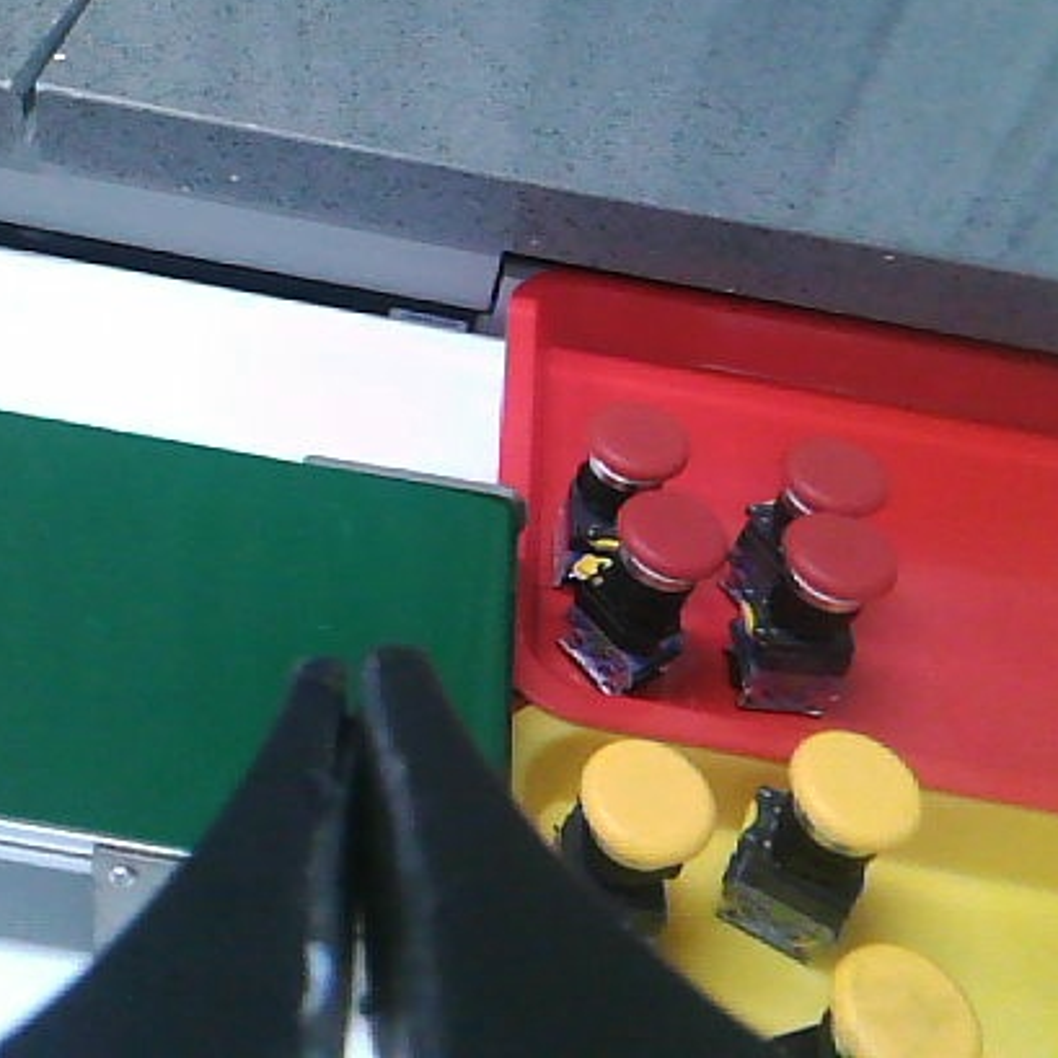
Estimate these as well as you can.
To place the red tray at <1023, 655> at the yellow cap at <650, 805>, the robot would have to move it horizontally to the left in the image.
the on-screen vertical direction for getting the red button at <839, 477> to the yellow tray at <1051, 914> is down
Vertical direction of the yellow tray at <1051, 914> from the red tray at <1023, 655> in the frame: down
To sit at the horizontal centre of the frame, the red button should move left.
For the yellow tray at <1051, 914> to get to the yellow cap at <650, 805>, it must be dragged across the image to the left.
